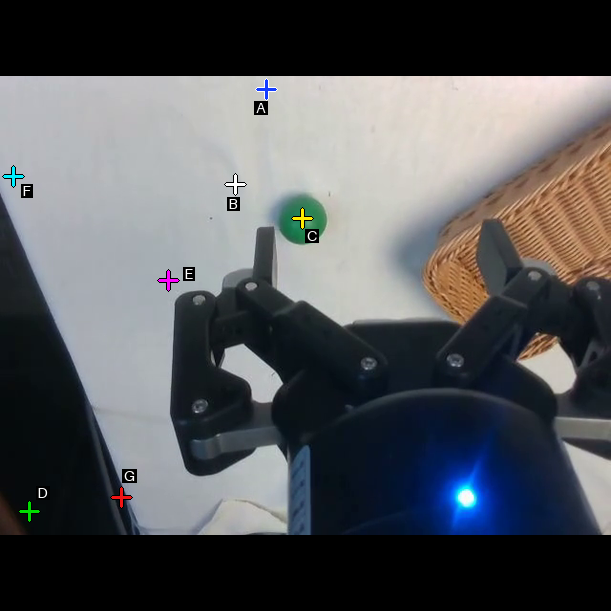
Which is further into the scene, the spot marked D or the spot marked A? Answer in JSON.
{"result": "spot marked D"}
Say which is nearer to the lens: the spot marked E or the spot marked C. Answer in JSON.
{"result": "spot marked C"}
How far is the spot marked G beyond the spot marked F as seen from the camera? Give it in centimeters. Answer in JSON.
{"result_cm": 35.8}
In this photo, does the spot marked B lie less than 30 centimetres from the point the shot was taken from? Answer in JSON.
{"result": false}
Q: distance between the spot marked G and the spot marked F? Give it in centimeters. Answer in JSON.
{"result_cm": 52.9}
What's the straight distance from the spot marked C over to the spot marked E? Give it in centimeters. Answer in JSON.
{"result_cm": 16.7}
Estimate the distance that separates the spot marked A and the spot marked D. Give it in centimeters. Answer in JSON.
{"result_cm": 109.5}
